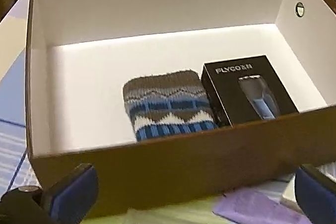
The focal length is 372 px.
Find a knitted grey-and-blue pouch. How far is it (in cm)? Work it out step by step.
Position in the image: (170, 107)
Edge pixels: (126, 111), (207, 98)
Size in pixels = sqrt((207 - 126)^2 + (111 - 98)^2) = 82 px
Actual size: about 8.8 cm
Depth = focal length * actual size / size in pixels = 372 * 8.8 / 82 = 39.9 cm
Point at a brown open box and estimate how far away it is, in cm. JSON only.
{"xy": [207, 167], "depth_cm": 29.9}
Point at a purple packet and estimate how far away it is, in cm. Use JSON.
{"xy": [266, 212], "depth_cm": 33.0}
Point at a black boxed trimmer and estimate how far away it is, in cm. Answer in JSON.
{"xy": [249, 93], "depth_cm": 38.9}
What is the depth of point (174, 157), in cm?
26.9
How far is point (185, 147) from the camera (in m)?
0.264
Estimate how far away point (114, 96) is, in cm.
42.0
